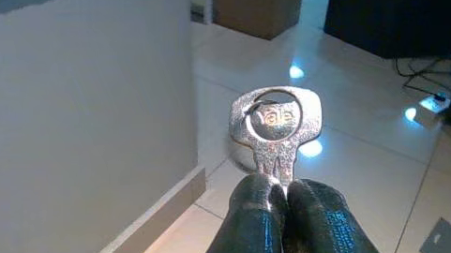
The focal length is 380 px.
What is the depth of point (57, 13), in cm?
48.7
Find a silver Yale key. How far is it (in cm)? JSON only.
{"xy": [272, 127], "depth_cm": 12.0}
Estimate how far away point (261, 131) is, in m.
0.120
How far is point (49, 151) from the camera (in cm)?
56.3
